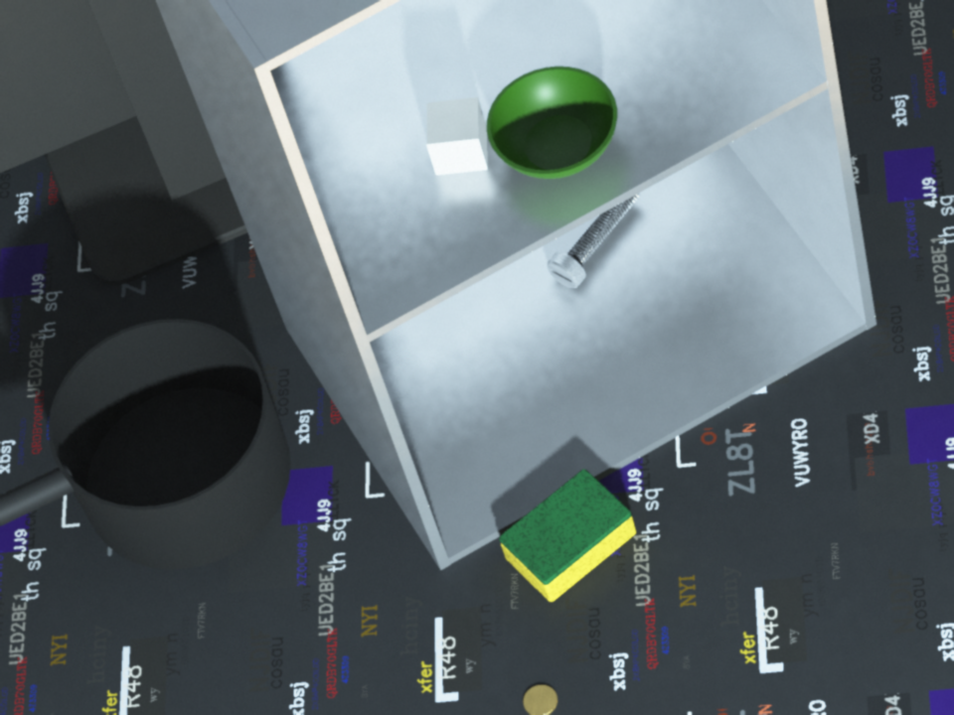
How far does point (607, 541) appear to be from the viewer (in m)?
2.776

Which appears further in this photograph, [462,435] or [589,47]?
[462,435]

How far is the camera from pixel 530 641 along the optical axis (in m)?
2.765

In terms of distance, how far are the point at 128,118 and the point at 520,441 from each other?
1.385 feet

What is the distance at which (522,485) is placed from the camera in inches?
111.41

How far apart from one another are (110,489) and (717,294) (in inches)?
19.52

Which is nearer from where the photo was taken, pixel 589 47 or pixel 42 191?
pixel 589 47

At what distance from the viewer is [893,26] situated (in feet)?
9.887

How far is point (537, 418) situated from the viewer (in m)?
2.860

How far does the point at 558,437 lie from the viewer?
2847 millimetres

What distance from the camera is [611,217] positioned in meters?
2.924

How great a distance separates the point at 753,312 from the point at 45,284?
1.912 feet

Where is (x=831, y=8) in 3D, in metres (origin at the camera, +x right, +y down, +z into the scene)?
(0.289, -0.284, 3.035)

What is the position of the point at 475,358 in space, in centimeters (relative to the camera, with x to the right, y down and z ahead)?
(-0.1, 0.1, 290.0)

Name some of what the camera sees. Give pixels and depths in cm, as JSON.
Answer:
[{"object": "bowl", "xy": [552, 121], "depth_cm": 261.5}, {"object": "block", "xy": [456, 135], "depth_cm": 258.3}]

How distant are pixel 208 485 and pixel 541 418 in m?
0.264

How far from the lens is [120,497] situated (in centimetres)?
289.3

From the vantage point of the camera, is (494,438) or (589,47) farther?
(494,438)
